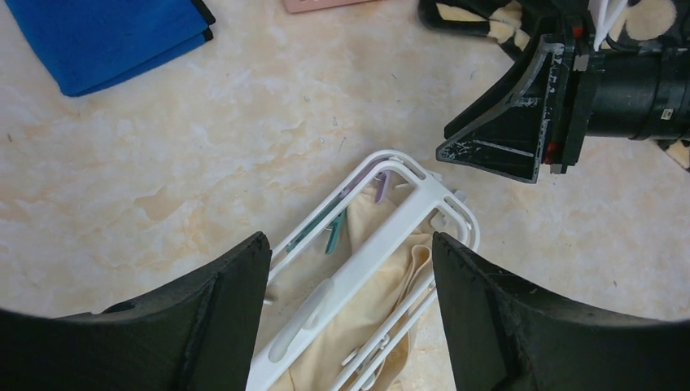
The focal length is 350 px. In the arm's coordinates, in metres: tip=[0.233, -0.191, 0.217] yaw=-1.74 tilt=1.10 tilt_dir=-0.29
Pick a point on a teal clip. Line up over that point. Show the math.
Teal clip: pixel (336, 226)
Where the gripper would land: (303, 259)
Offset right in the picture ≈ 0.029 m
Offset up in the picture ≈ 0.031 m
Picture right, in the arm's axes = (cos(yaw), sin(yaw)) = (cos(-1.74), sin(-1.74)) = (-0.168, -0.986)
Picture up, in the arm's axes = (-sin(yaw), cos(yaw)) = (0.986, -0.168)
Move = offset right * picture right + offset up * picture up = 0.029 * (-0.168, -0.986) + 0.031 * (0.986, -0.168) = (0.026, -0.034) m
New position = tip + move = (0.233, -0.191) + (0.026, -0.034) = (0.259, -0.225) m
Distance to move = sqrt(0.026^2 + (-0.034)^2) = 0.043 m
Lined up before moving (within 0.02 m)? 0.043 >= 0.02, so no
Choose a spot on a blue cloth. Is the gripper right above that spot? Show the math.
Blue cloth: pixel (99, 40)
Where the gripper would land: (303, 259)
Offset right in the picture ≈ -0.194 m
Offset up in the picture ≈ 0.192 m
Picture right, in the arm's axes = (cos(yaw), sin(yaw)) = (cos(-1.74), sin(-1.74)) = (-0.168, -0.986)
Picture up, in the arm's axes = (-sin(yaw), cos(yaw)) = (0.986, -0.168)
Move = offset right * picture right + offset up * picture up = -0.194 * (-0.168, -0.986) + 0.192 * (0.986, -0.168) = (0.222, 0.159) m
New position = tip + move = (0.233, -0.191) + (0.222, 0.159) = (0.455, -0.032) m
Distance to move = sqrt(0.222^2 + 0.159^2) = 0.273 m
Lined up (within 0.02 m)? 0.273 >= 0.02, so no
